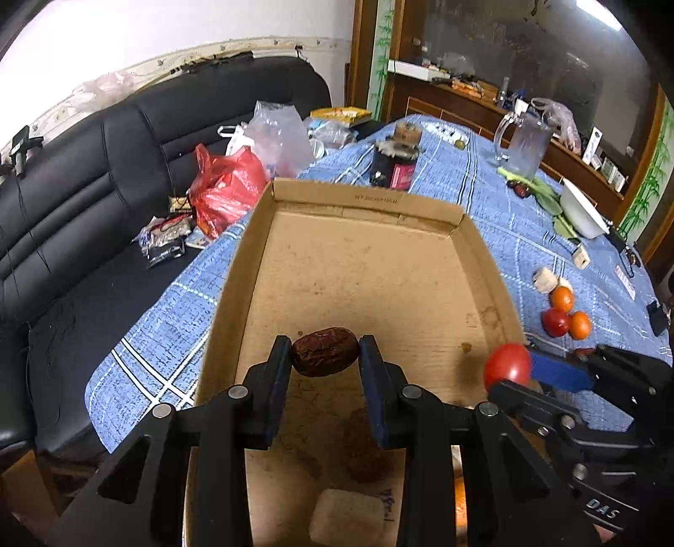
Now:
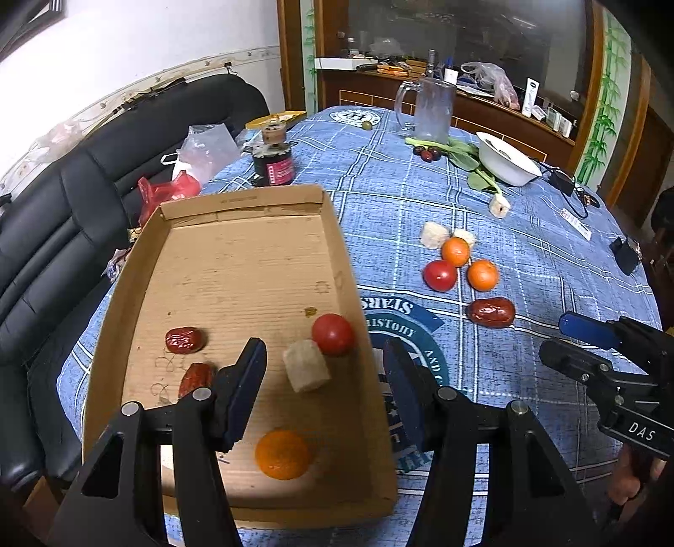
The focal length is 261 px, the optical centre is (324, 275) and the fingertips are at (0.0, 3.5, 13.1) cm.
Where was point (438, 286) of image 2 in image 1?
[554, 332]
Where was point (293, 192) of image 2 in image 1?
[436, 206]
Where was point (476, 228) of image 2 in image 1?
[570, 278]
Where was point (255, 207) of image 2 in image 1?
[391, 212]
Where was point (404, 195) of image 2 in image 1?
[514, 231]
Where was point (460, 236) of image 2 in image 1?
[566, 286]
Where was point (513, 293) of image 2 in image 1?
[592, 343]
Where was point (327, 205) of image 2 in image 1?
[470, 229]
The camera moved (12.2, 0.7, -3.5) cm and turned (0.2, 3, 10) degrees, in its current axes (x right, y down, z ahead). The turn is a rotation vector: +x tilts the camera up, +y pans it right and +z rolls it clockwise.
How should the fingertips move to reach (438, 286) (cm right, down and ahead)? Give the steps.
Match in image 1: (554, 332)
Lens distortion: too large to triangulate
Estimated depth ≈ 22.4 cm
Right of the camera ≈ 10.5 cm
Down from the camera ≈ 1.0 cm
From the fingertips = (right, down, depth) - fingertips = (10.5, 1.0, 22.4) - (0.0, 3.5, 13.1) = (10.5, -2.5, 9.3) cm
Between the fingers? no
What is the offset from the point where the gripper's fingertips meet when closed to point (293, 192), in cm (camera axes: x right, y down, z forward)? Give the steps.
Match in image 1: (436, 206)
Lens distortion: too large to triangulate
Estimated depth ≈ 28.3 cm
Right of the camera ≈ -3.5 cm
Down from the camera ≈ -9.5 cm
From the fingertips = (right, down, depth) - fingertips = (-3.5, -9.5, 28.3) - (0.0, 3.5, 13.1) = (-3.5, -13.0, 15.2) cm
Between the fingers? no
